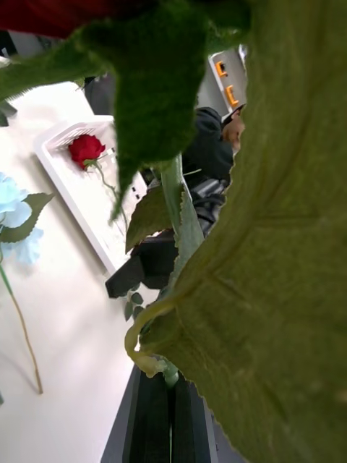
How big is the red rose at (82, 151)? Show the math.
True size ≈ 8.0 cm
Endpoints: (74, 160), (96, 138)
Size in pixels = √((96 − 74)² + (160 − 138)²) = 31 px
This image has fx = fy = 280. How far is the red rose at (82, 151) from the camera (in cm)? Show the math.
Distance = focal length × true size ÷ size in pixels = 280 × 8.0 ÷ 31 = 72.3 cm
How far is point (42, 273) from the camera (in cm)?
48.9
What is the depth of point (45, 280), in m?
0.49
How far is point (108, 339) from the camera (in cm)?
58.5
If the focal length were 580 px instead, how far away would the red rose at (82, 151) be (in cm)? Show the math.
Distance = focal length × true size ÷ size in pixels = 580 × 8.0 ÷ 31 = 149.7 cm
